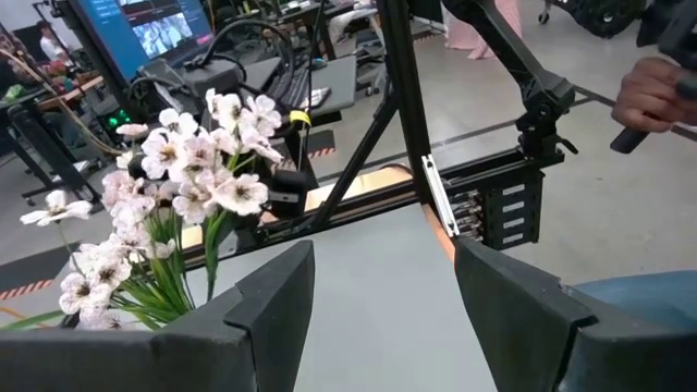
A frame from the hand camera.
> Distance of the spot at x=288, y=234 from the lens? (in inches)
28.0 inches
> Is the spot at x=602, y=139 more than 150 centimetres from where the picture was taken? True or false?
True
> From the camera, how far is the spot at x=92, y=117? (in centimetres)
416.3 centimetres
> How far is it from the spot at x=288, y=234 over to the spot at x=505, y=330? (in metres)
0.654 metres
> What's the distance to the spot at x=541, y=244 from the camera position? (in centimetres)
161.1 centimetres
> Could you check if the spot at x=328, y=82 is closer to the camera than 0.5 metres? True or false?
False
